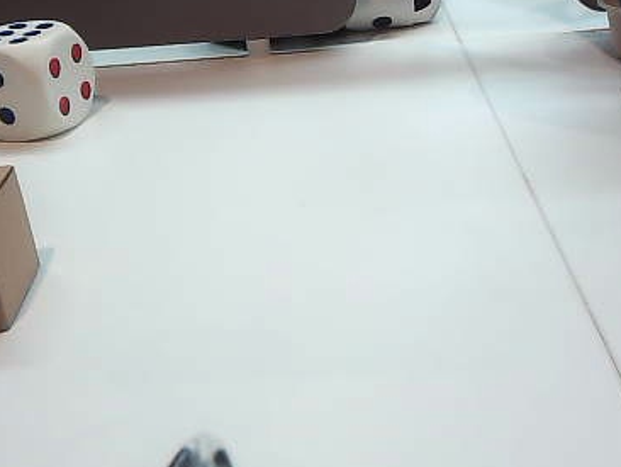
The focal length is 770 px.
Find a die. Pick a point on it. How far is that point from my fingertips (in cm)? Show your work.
Where the fingertips would meet: pixel (202, 451), depth ≈ 9.6 cm
Die: pixel (24, 72), depth ≈ 60.7 cm
Ahead = object depth - fingertip depth = 60.7 - 9.6 = 51.1 cm
Right of the fingertips ≈ -18.7 cm
Down from the fingertips ≈ -9.9 cm
Total distance = √(ahead² + right² + down²) = √(51.1² + (-18.7)² + (-9.9)²) = 55.3 cm
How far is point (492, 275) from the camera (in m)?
0.407
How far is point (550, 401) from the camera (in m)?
0.323
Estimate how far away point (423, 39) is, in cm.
78.0
